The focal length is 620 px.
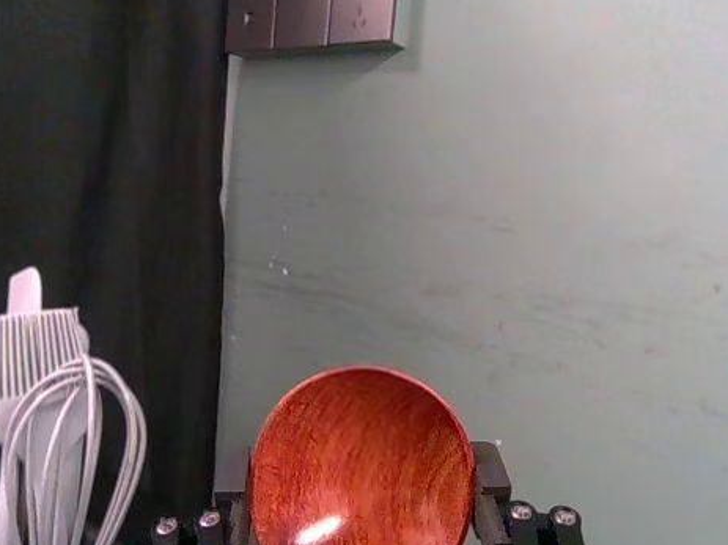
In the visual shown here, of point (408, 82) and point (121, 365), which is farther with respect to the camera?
point (121, 365)

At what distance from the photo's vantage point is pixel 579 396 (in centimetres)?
65.7

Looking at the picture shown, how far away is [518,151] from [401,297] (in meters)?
0.218

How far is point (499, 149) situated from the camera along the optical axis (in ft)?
2.225

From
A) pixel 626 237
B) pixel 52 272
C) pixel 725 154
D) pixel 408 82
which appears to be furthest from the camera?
pixel 52 272

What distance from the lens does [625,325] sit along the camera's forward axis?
2.065 ft

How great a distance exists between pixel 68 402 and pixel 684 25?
60.8 cm

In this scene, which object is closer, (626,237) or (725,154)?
(725,154)

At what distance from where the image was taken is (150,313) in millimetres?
860

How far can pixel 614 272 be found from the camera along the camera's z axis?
0.630m

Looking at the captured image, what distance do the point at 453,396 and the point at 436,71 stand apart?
375mm

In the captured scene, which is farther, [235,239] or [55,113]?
[235,239]

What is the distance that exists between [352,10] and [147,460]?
685 mm

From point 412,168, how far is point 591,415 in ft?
1.080

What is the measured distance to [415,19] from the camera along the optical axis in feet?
2.336

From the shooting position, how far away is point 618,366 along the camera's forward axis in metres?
0.635

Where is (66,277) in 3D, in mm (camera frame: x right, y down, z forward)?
(-393, 7, 790)

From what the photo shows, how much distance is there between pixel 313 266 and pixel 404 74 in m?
0.272

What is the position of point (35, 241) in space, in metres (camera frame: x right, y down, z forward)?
(-0.418, -0.039, 0.755)

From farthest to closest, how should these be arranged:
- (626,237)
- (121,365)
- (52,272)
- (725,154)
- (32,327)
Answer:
(121,365), (52,272), (626,237), (725,154), (32,327)

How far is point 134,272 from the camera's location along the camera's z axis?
0.836 m

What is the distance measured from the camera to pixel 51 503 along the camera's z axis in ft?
0.735

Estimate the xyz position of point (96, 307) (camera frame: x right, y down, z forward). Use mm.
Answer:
(-365, 48, 822)
